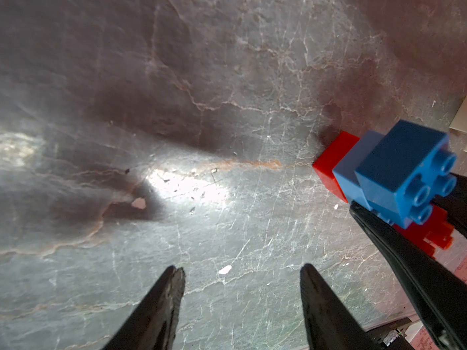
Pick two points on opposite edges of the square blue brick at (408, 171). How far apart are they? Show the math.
Physical size: about 3.3 cm
Endpoints: (377, 144), (435, 194)
Size in the image = sqrt((435 - 377)^2 + (194 - 144)^2) = 77 px
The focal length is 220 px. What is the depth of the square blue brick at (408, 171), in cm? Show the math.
Distance from the camera = focal length * physical size / size in the image = 220 * 3.3 / 77 = 9.4 cm
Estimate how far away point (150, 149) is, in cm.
9.7
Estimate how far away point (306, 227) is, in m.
0.177
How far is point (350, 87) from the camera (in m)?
0.140
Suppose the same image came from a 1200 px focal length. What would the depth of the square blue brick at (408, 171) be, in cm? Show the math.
Distance from the camera = focal length * physical size / size in the image = 1200 * 3.3 / 77 = 51.4 cm
